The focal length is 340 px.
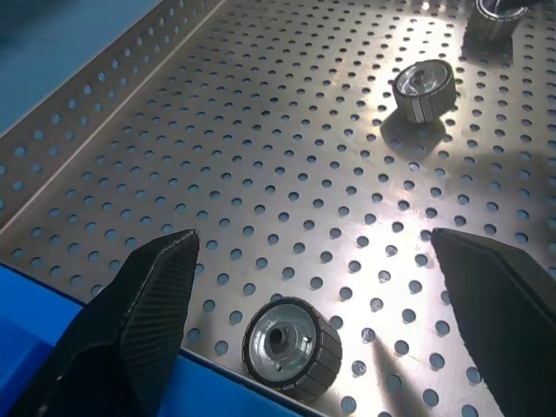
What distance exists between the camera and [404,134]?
0.22 meters

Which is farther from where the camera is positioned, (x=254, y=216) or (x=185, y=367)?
(x=254, y=216)

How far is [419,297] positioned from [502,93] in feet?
0.54

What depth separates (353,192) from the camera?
0.668ft

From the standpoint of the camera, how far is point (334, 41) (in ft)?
0.92

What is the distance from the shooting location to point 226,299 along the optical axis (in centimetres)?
17.3

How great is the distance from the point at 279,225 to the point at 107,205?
0.11 metres

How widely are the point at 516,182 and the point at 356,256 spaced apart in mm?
104

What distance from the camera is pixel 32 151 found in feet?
0.69

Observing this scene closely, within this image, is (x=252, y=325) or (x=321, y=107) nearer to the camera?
(x=252, y=325)

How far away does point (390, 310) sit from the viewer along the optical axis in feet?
0.54

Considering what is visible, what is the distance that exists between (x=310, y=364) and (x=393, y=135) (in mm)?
158

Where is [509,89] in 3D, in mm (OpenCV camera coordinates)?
(161, -85, 235)

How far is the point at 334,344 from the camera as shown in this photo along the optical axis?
138mm

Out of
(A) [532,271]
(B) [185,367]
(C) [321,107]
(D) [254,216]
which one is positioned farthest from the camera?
(C) [321,107]

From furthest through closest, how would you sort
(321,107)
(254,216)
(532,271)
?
(321,107)
(254,216)
(532,271)

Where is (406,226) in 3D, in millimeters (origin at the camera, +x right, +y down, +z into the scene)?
(70, 9, 187)

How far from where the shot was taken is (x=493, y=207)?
189 mm

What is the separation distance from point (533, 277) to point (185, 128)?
0.730 feet

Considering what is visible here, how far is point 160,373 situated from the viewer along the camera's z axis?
0.07 meters

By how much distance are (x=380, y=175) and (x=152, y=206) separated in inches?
5.58

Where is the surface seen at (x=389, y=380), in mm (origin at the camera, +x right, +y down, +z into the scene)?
(48, 74, 146)

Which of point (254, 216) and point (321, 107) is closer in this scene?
point (254, 216)
